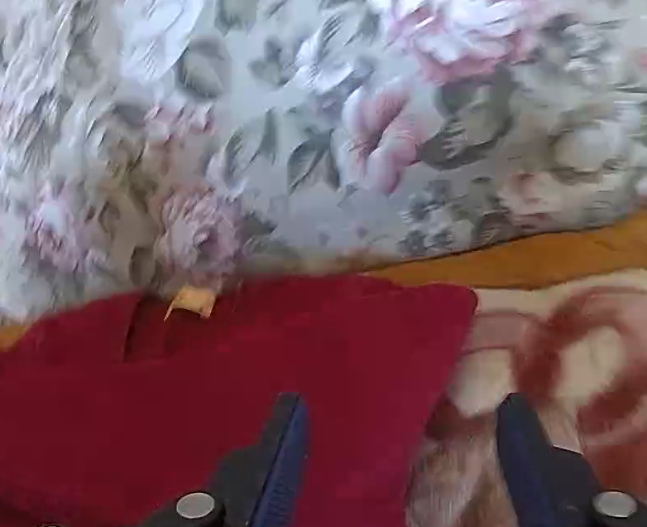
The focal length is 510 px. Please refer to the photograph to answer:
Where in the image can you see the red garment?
[189,418]

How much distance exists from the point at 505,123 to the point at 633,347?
0.15 m

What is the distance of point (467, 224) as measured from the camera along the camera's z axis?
31.5 cm

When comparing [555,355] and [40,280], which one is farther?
[40,280]

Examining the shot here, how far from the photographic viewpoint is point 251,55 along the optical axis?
0.33 meters

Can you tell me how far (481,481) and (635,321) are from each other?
4.11 inches

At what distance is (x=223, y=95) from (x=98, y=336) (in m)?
0.20

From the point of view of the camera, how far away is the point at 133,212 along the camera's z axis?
0.38 meters

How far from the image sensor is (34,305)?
45.6cm

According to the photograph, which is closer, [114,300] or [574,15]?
[574,15]

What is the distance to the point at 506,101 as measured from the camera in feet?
0.91

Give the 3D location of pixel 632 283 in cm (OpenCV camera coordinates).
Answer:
(15.5, 1.0, 22.4)

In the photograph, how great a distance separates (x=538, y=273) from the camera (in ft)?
0.88

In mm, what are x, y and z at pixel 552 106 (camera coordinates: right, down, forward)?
(132, -94, 269)

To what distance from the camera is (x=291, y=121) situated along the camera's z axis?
32.6 cm

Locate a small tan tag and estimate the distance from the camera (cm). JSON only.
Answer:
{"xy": [189, 302], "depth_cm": 36.2}

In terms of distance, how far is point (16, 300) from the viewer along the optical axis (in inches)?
18.20

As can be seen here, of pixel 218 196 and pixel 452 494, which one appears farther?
pixel 218 196

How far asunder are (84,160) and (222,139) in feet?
0.43
